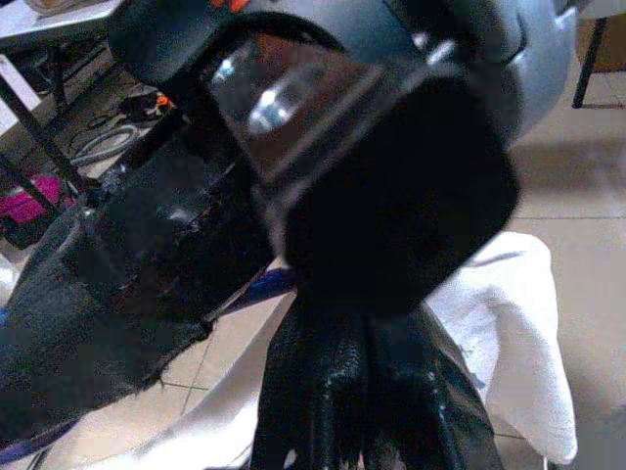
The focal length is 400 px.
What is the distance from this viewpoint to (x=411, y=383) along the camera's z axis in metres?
0.059

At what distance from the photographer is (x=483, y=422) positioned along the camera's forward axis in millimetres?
62

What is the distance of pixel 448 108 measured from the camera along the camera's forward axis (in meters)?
0.064

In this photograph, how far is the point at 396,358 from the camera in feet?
0.203

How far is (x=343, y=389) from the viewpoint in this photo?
5.9cm

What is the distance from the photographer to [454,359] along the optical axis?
0.214 feet

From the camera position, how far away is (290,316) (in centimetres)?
7.0

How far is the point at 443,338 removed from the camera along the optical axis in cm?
7.0

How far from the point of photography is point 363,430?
6.1cm
